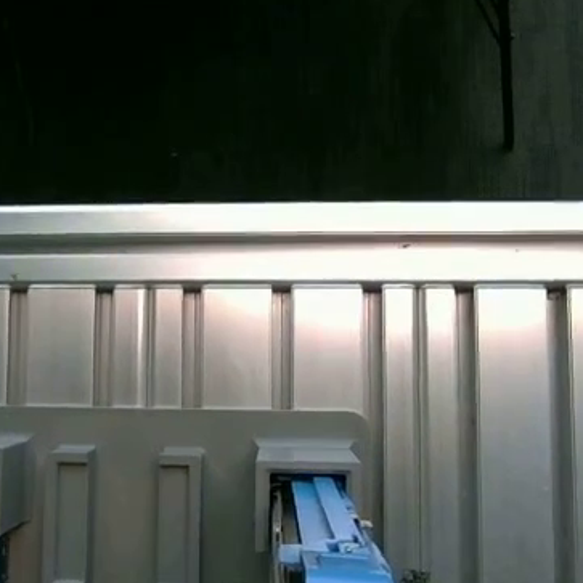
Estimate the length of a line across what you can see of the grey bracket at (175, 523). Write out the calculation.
Actual size ~ 1.7 cm
Edges: (158, 523), (200, 524)
Size in pixels = sqrt((200 - 158)**2 + (524 - 523)**2) = 42 px
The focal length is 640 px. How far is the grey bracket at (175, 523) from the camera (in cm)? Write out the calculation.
Distance from the camera = focal length * actual size / size in pixels = 640 * 1.7 / 42 = 25.9 cm
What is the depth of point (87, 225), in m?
0.28
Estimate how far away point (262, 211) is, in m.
0.28
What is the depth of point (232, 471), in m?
0.27
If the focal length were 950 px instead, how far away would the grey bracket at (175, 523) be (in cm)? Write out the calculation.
Distance from the camera = focal length * actual size / size in pixels = 950 * 1.7 / 42 = 38.5 cm
